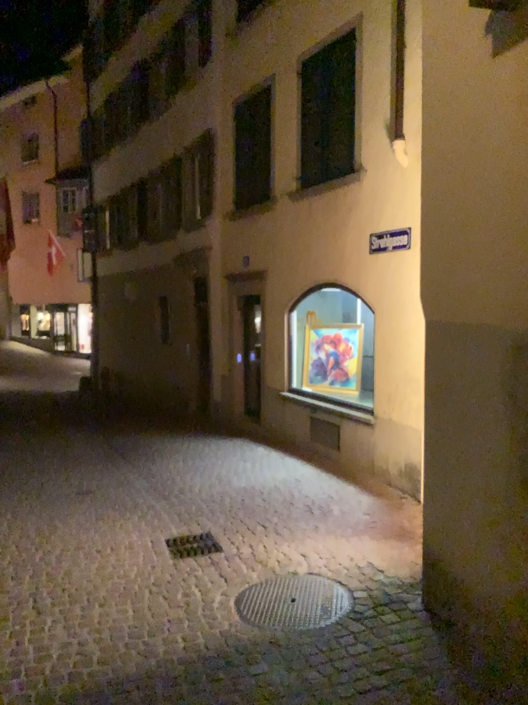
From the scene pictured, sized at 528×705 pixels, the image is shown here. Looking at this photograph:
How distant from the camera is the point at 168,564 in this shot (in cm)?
423

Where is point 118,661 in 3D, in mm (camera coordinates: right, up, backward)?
(-734, -1602, -2986)

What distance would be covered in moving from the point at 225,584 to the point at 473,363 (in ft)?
7.14

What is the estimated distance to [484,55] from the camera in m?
2.82

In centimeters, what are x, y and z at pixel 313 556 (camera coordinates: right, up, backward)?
(37, -155, -431)

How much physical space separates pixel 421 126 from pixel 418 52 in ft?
1.51

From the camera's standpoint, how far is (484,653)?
288 cm

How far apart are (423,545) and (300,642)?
911 mm

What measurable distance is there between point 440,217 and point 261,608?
98.5 inches

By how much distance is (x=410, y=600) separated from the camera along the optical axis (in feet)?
11.5

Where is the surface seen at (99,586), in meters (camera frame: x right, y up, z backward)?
(-1.07, -1.58, -3.85)

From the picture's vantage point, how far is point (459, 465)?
3.14 m

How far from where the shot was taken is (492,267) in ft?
9.28

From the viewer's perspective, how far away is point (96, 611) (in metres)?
3.51

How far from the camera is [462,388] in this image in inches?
122

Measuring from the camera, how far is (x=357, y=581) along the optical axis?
3.86 meters
